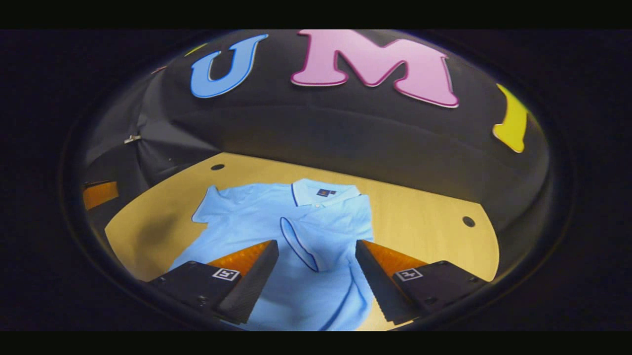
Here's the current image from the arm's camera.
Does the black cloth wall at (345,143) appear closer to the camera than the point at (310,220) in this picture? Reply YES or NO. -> NO.
